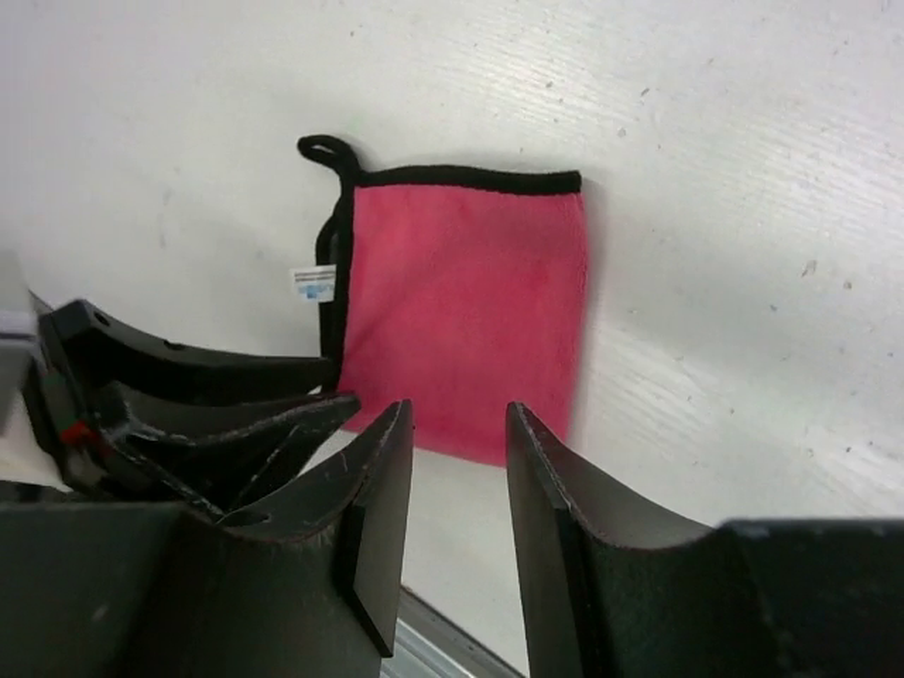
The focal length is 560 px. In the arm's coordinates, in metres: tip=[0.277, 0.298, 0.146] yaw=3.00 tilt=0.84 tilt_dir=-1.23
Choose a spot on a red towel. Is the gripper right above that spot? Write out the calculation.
Red towel: pixel (466, 286)
Going straight down, the gripper lands at: (590, 346)
Gap right in the picture ≈ -0.060 m
Gap up in the picture ≈ 0.028 m
Picture right, in the arm's axes = (cos(yaw), sin(yaw)) = (cos(3.00), sin(3.00)) = (-0.990, 0.141)
Picture up, in the arm's axes = (-sin(yaw), cos(yaw)) = (-0.141, -0.990)
Move = gap right × picture right + gap up × picture up = -0.060 × (-0.990, 0.141) + 0.028 × (-0.141, -0.990) = (0.055, -0.036) m
Goal = tip + move = (0.277, 0.298) + (0.055, -0.036) = (0.332, 0.262) m
Length of the move = √(0.055² + (-0.036)²) = 0.066 m
Lined up (within 0.02 m)? 0.066 ≥ 0.02, so no
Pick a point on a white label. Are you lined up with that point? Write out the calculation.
White label: pixel (315, 281)
Going straight down, the gripper lands at: (590, 346)
Gap right in the picture ≈ -0.149 m
Gap up in the picture ≈ 0.028 m
Picture right, in the arm's axes = (cos(yaw), sin(yaw)) = (cos(3.00), sin(3.00)) = (-0.990, 0.141)
Picture up, in the arm's axes = (-sin(yaw), cos(yaw)) = (-0.141, -0.990)
Move = gap right × picture right + gap up × picture up = -0.149 × (-0.990, 0.141) + 0.028 × (-0.141, -0.990) = (0.144, -0.049) m
Goal = tip + move = (0.277, 0.298) + (0.144, -0.049) = (0.421, 0.249) m
Length of the move = √(0.144² + (-0.049)²) = 0.152 m
Lined up (within 0.02 m)? 0.152 ≥ 0.02, so no
